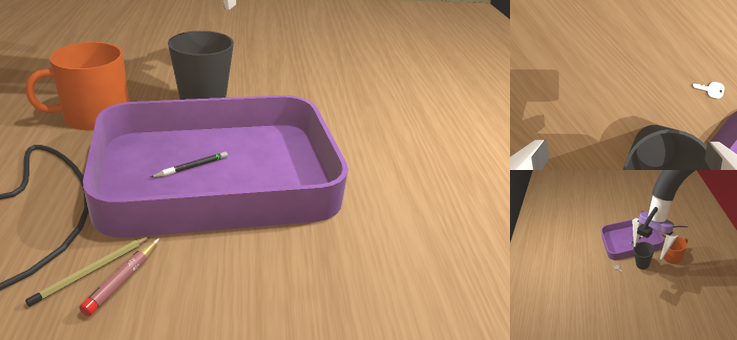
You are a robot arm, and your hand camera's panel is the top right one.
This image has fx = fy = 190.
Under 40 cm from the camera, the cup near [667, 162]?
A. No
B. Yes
B
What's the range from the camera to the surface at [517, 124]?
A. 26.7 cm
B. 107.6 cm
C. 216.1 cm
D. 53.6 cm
A
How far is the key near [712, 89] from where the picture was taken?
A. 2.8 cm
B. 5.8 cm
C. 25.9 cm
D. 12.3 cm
C
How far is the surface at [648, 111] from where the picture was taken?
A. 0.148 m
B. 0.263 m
B
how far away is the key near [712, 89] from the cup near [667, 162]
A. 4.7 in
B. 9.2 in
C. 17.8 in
A
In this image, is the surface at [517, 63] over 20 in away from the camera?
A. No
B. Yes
A
